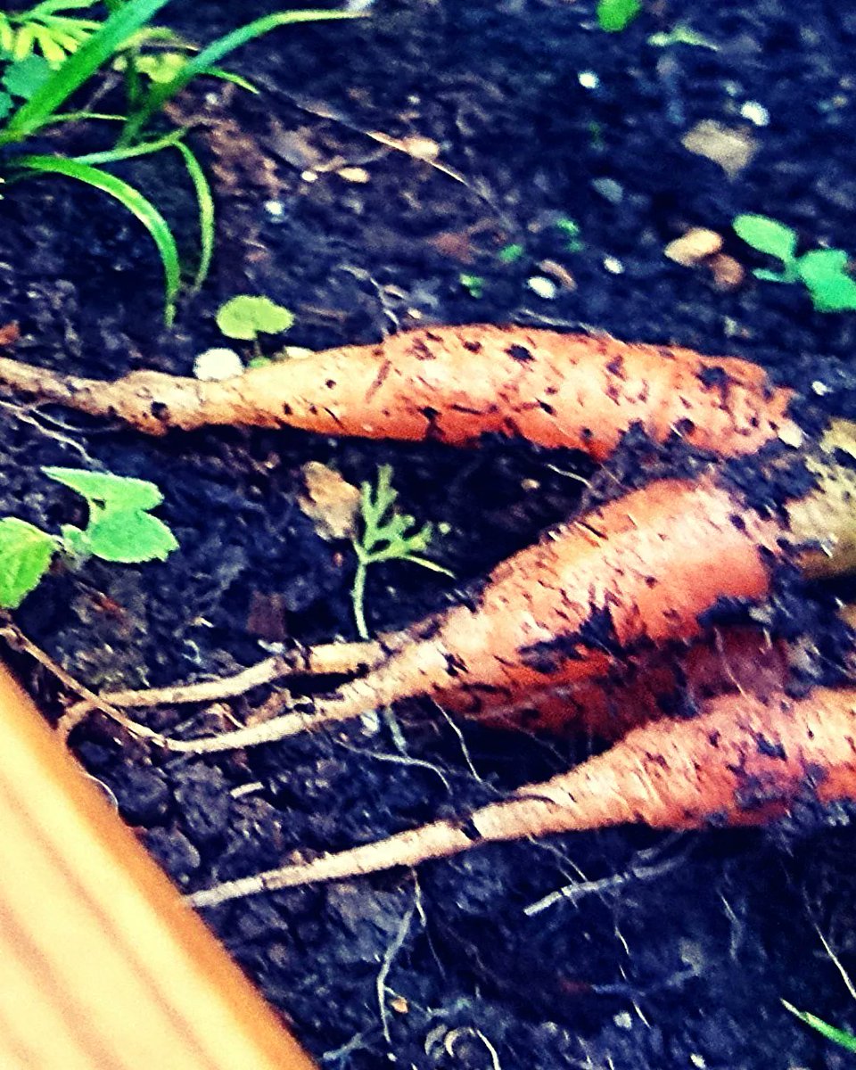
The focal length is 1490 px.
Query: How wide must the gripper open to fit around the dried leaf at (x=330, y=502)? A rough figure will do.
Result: 0.01 m
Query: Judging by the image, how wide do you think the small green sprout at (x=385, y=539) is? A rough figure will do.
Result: 0.02 m
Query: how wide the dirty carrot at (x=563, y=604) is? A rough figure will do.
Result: 0.03 m
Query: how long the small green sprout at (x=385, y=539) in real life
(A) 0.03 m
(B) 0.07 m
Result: (A)
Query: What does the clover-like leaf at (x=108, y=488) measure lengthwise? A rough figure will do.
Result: 0.02 m
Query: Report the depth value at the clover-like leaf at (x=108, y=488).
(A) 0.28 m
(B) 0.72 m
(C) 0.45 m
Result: (A)
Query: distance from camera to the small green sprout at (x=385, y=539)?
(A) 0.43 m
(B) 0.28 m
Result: (B)
